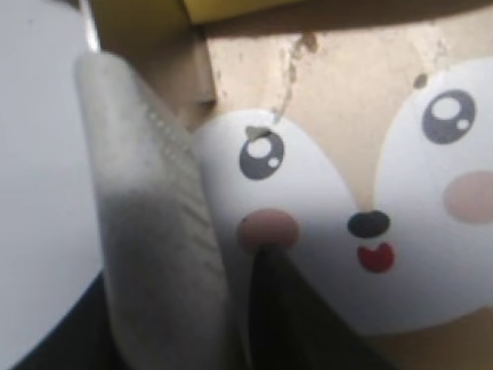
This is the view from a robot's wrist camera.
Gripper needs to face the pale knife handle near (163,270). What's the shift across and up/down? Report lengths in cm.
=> 0.6 cm to the left and 2.7 cm up
